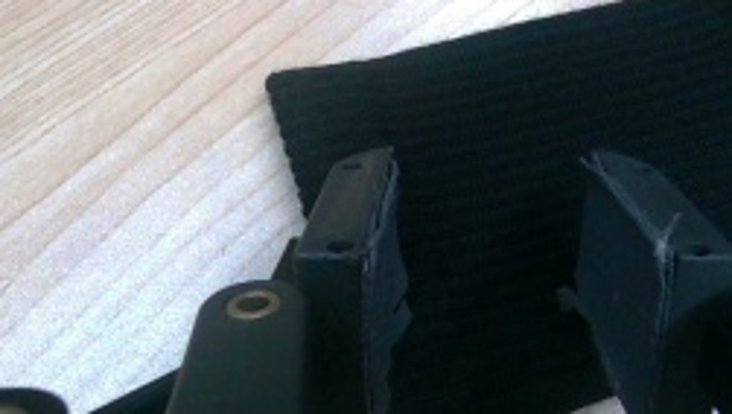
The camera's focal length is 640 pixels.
Q: Any idea how far the surface at column 80, row 74 is from the surface at column 555, row 141? I need it in cm. Roughly is fine.
A: 10 cm
Q: Which object, the surface at column 468, row 231 or the surface at column 80, row 74, has more distance to the camera?
A: the surface at column 80, row 74
Q: How much depth separates the surface at column 613, row 179 from the surface at column 555, row 141? I need it in cm. Roughly is fine.
A: 3 cm
Q: Can you tell how far the surface at column 657, row 263 is from the camera? I need it in cm. Roughly is fine.
A: 6 cm
Q: Work out how far the surface at column 287, row 205 is from the camera's viewpoint. I need it in cm. Roughly is fine.
A: 12 cm
Q: Where along the depth axis is the surface at column 42, row 220, counting from the camera? I need it in cm. Roughly is fine.
A: 13 cm
Q: What is the distance between the surface at column 657, row 263 and the surface at column 468, row 231, measured point to point? I need it in cm. Roughly is fine.
A: 4 cm
